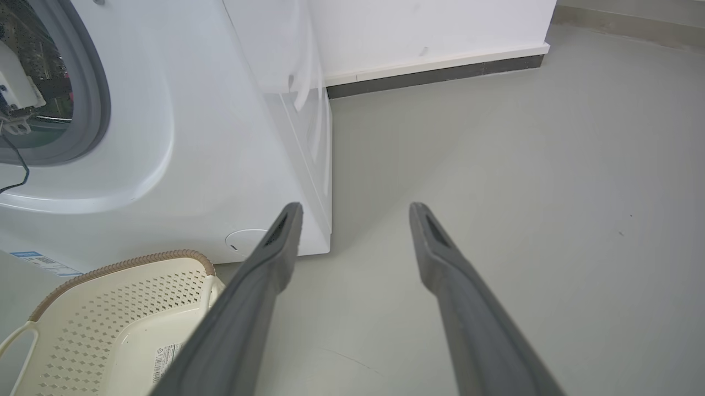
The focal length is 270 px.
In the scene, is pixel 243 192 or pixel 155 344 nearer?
pixel 243 192

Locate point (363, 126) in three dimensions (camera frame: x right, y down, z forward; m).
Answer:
(0.037, -0.202, 0.804)

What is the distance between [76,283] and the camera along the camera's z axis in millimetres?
410

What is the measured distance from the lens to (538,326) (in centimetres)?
41.1

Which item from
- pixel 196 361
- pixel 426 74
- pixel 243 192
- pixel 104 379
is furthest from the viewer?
pixel 426 74

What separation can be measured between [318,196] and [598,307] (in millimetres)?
485

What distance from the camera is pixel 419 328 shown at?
44.0 cm

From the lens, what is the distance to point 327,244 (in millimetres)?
504

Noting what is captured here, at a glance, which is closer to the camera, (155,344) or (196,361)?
(196,361)

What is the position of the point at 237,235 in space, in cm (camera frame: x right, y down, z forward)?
(-18.9, 6.9, 45.1)

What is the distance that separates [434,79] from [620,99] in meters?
0.506

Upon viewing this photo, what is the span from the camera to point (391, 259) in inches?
20.62

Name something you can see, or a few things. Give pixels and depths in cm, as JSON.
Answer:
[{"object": "dark skirting", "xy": [441, 71], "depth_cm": 85.9}, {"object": "grey rubber door seal", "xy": [97, 93], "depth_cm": 26.6}]

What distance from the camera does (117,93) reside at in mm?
270

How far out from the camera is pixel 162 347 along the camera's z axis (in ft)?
1.538

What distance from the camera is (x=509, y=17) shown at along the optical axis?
2.459 ft

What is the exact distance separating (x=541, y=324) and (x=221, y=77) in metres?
0.545
